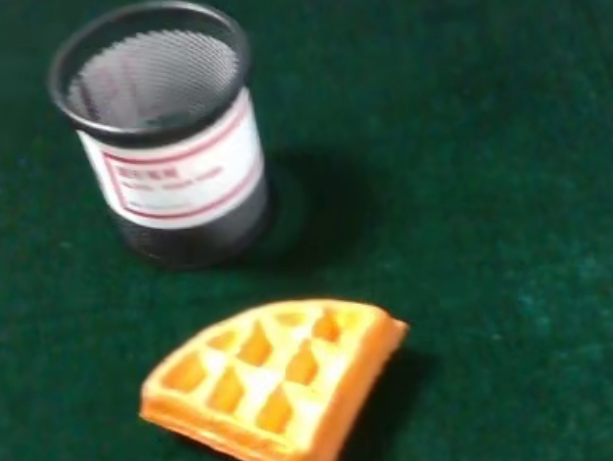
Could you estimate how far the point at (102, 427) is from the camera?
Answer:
About 43.6 centimetres.
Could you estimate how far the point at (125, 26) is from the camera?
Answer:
About 47.2 centimetres.
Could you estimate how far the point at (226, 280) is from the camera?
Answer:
About 48.3 centimetres.
